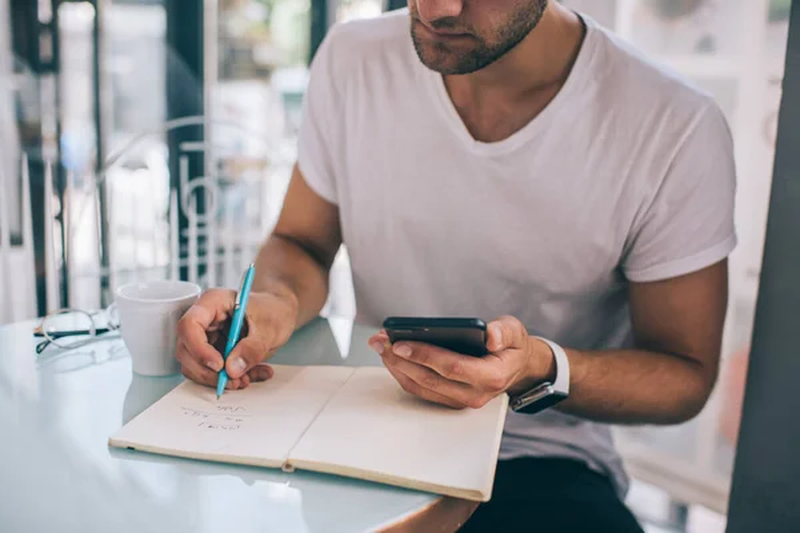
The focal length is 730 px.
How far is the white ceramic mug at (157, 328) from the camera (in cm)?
87.4
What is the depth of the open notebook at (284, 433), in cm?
72.2
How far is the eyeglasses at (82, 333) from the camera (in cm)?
104.6
